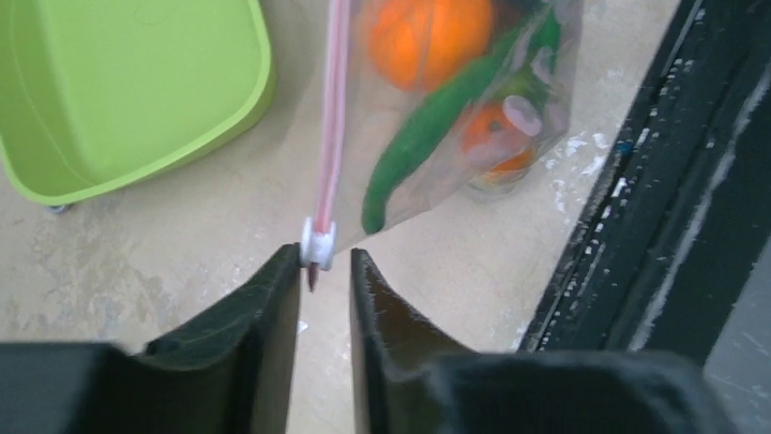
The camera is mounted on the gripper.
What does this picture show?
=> A dark gripper is reaching toward the white slider of a clear zip bag with colorful produce-like items inside, next to a green container.
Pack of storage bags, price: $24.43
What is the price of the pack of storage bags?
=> $24.43
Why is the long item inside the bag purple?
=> It isn't purple; it's green.
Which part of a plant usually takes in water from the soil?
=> The roots
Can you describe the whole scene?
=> A clear bag with a pinkish zip strip and a white slider lies on a pale, scuffed surface, holding orange round items and a long green one. A light green container sits at the upper left, and a dark, worn edge runs down the right side. Two dark gripper fingers reach in from the bottom, on either side of the slider.
